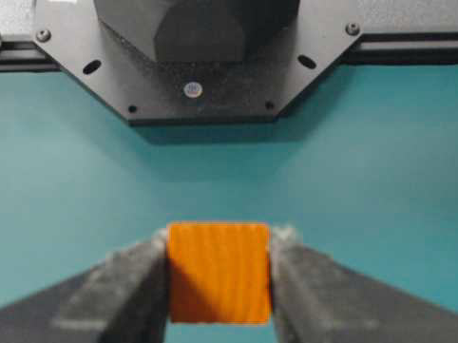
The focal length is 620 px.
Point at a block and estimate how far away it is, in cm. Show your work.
Position in the image: (219, 273)
Opposite edges: (219, 222), (219, 323)
Size in pixels = 323 - 222 = 101 px
Actual size: about 2.4 cm
Distance = focal length * actual size / size in pixels = 620 * 2.4 / 101 = 14.7 cm
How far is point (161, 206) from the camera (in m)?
0.320
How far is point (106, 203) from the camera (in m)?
0.319
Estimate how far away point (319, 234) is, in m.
0.316
